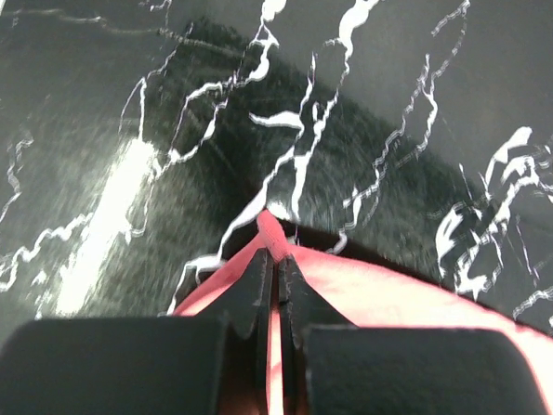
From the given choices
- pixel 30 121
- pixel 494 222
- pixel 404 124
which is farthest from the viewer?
pixel 494 222

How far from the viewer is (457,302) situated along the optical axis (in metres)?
0.20

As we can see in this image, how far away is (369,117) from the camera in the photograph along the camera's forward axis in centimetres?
16.5

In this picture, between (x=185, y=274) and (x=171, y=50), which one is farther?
(x=185, y=274)

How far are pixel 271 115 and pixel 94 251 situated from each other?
0.10m

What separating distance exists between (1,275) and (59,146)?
0.208 feet

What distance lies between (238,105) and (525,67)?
13.9 centimetres

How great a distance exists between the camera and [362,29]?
154 millimetres

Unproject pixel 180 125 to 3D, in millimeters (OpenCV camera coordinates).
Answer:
(-40, -34, 153)

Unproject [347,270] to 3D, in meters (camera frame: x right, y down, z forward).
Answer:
(0.036, 0.032, 0.182)

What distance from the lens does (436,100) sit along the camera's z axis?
16.8cm

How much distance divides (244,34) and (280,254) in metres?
0.09

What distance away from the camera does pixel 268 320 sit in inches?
3.06

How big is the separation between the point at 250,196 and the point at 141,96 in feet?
0.20

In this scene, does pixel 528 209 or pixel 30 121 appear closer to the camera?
pixel 30 121

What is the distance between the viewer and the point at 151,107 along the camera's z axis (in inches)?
5.86

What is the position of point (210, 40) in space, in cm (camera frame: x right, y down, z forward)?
(-2.6, -6.7, 14.5)

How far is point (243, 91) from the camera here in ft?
0.50

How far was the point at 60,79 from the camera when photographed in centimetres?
14.1

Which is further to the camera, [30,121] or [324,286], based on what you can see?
[324,286]

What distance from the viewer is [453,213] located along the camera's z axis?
0.19m

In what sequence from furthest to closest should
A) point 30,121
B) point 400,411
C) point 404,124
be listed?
point 404,124
point 30,121
point 400,411

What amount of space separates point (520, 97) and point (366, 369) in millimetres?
195
